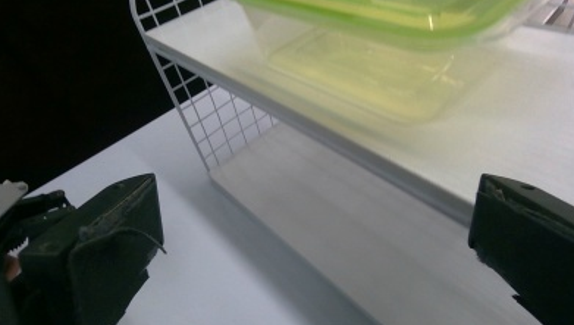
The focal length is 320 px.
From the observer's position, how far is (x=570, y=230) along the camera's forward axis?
0.06 meters

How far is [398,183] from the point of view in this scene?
0.14 meters

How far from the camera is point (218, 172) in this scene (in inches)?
16.45

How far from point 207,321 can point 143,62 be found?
109.8 centimetres

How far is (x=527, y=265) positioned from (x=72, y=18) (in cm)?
123.5

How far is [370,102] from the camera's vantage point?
0.17 metres

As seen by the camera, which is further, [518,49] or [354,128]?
[518,49]

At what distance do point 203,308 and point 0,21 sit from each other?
104.5 cm

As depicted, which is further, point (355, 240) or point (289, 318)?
point (355, 240)

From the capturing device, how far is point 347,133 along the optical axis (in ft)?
0.50

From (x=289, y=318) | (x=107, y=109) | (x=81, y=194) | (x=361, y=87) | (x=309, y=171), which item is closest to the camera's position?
(x=361, y=87)

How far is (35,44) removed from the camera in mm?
950

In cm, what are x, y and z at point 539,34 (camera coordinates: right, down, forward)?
(15.2, -7.7, 19.2)

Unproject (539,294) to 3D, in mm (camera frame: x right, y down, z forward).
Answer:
(55, 29, 69)

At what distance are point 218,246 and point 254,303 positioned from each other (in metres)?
0.08

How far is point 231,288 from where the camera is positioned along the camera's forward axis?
0.32 metres

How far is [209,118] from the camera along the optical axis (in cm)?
52.9

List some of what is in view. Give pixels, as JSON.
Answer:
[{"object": "wire rack", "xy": [198, 113]}]
